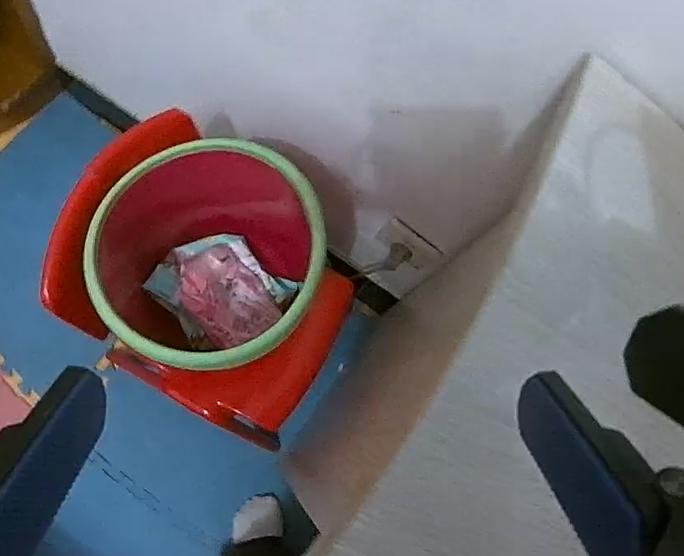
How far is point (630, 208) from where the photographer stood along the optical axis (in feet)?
0.883

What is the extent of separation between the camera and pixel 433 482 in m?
0.202

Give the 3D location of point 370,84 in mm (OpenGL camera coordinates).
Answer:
(30, 195, -479)

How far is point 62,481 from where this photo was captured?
8.5 centimetres

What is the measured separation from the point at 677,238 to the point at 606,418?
0.437ft

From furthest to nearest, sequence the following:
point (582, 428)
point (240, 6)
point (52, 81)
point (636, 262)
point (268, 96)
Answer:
point (52, 81)
point (268, 96)
point (240, 6)
point (636, 262)
point (582, 428)

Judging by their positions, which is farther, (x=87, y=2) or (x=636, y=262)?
(x=87, y=2)

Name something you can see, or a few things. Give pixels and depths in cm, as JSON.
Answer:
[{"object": "white table", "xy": [494, 407], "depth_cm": 21.8}]

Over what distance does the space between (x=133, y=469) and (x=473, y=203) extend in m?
0.756

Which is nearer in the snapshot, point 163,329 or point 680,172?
point 680,172

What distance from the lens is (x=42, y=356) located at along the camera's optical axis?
0.852 m

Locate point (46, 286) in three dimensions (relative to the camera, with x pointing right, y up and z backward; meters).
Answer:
(-0.306, -0.015, -0.455)

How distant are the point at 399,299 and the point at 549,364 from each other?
26.03 inches

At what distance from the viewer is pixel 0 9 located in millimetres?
724

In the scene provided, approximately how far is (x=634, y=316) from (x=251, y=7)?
1.502ft

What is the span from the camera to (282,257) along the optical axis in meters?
0.700

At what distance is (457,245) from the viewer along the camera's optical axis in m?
0.649

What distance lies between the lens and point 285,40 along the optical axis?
48.7 centimetres
